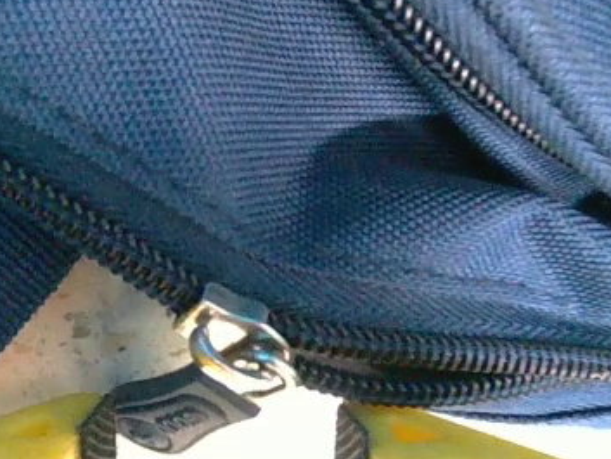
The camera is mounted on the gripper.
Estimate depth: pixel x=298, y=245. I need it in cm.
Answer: I'd say 8.4 centimeters.
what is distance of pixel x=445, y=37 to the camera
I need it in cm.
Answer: 7.7 centimeters or so.
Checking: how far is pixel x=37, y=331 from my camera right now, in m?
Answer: Depth: 0.092 meters.
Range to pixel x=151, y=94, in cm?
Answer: Close to 7.1 centimeters.
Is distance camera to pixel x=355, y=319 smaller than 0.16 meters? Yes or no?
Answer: Yes.
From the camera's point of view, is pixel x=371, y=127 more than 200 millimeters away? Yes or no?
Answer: No.
